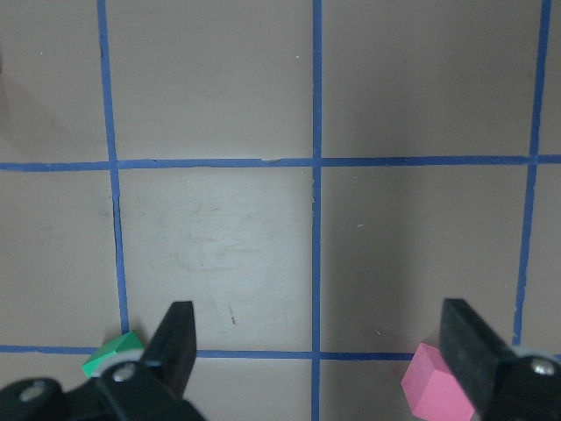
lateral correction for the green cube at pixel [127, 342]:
left
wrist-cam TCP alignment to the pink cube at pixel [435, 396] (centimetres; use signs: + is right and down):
[14.2, 21.7]
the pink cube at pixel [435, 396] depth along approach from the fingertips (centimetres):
24.5
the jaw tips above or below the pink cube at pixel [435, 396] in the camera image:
above
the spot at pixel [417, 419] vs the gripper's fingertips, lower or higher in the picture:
lower
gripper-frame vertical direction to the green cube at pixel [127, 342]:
down
